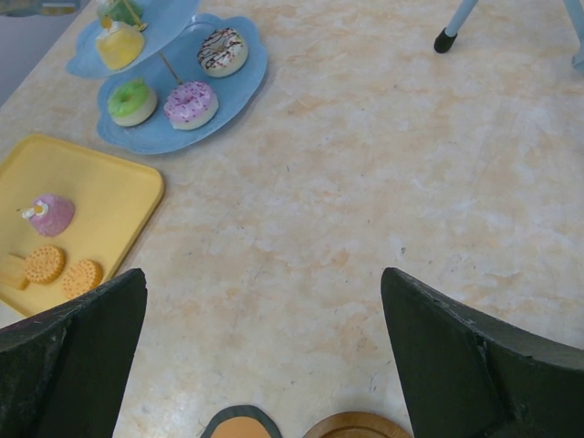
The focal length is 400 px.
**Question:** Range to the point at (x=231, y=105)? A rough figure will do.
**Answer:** About 50 cm.

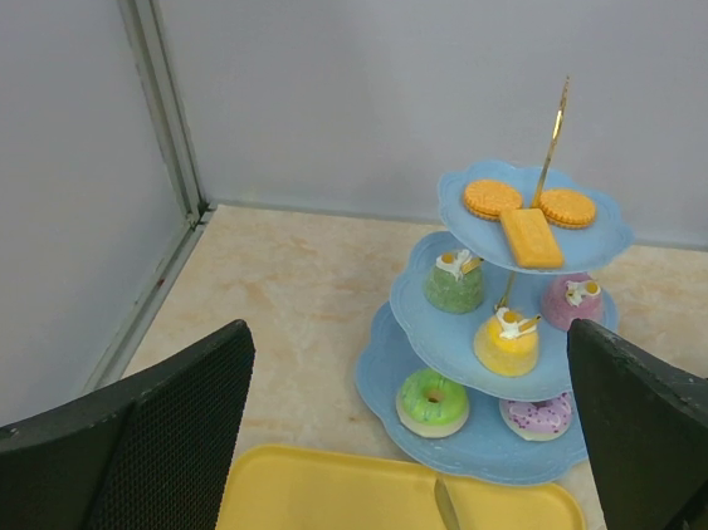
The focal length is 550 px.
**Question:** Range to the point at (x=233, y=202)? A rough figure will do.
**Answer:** About 81 cm.

